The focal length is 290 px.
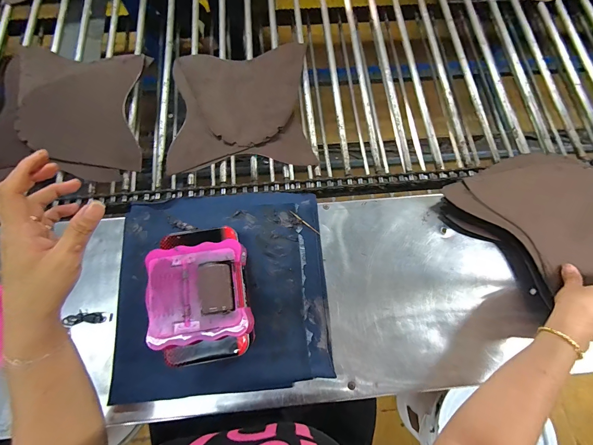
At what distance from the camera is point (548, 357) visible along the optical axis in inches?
13.66

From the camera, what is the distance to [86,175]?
1.838 ft

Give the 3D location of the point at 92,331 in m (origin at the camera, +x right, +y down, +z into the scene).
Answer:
(-0.558, 0.298, 0.799)

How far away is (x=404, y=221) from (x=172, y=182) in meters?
0.410

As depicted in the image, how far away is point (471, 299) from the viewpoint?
0.455 m

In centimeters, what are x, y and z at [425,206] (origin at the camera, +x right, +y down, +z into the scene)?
(22.1, -2.7, 50.0)

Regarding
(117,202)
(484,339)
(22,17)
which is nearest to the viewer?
(484,339)

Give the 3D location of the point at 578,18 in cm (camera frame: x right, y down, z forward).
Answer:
(65.9, -47.7, 68.4)

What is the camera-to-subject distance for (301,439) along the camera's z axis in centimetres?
25.7

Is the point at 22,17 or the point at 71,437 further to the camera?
the point at 22,17

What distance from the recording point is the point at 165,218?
0.476 meters

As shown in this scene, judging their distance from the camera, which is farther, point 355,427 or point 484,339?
point 355,427

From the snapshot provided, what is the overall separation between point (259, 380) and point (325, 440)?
158 mm

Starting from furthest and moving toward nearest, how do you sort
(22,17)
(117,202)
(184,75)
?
(22,17), (184,75), (117,202)

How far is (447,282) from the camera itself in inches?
18.25

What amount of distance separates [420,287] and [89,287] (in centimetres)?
50.5

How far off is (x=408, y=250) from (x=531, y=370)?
20.8 centimetres

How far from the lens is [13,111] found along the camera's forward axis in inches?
21.47

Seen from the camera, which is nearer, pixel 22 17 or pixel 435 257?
pixel 435 257

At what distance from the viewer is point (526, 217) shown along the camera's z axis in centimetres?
46.7

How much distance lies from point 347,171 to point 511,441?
42.0 centimetres

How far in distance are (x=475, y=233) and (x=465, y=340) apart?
0.174 metres

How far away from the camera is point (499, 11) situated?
0.686m
